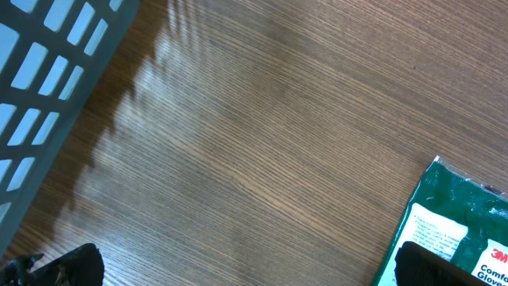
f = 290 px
From the wrist camera, does the green glove pack show up left or right of the gripper?
Answer: Right.
At what distance from the camera does the green glove pack appear? No need to be exact. Spell it out.
Answer: Two hundred forty-nine millimetres.
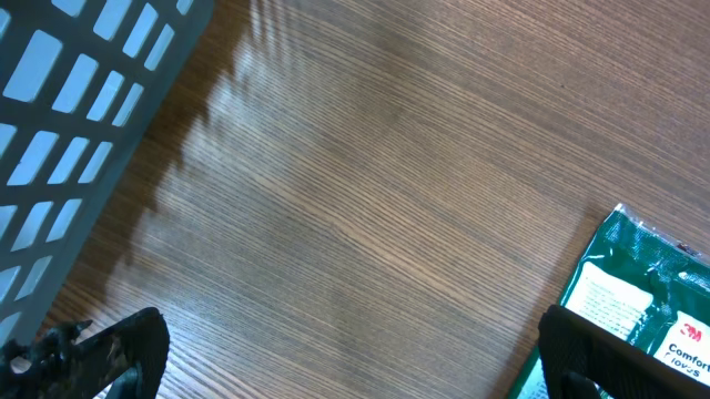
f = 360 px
From the wrist camera, does the green package show up left or right of the gripper?
Answer: Right.
At what distance from the camera does the green package appear? No need to be exact. Spell it out.
Answer: Two hundred fifty-two millimetres.
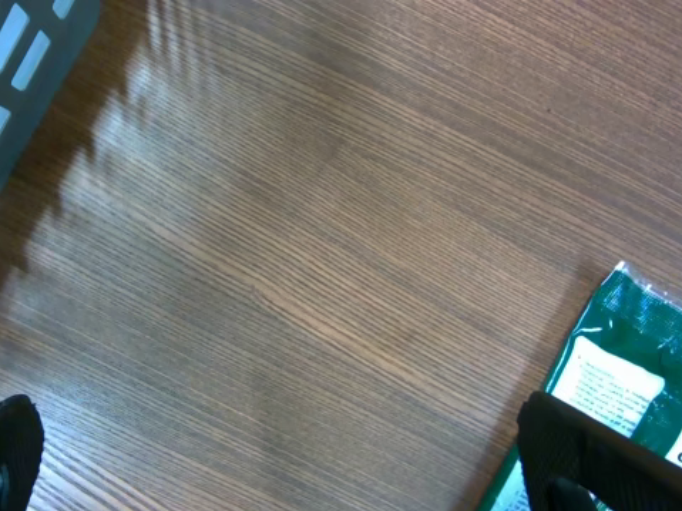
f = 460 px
From the wrist camera, does the green package show up left or right of the gripper?
Answer: Right.
At what distance from the camera does the green package appear? No need to be exact. Spell it out.
Answer: Two hundred fifty-two millimetres.
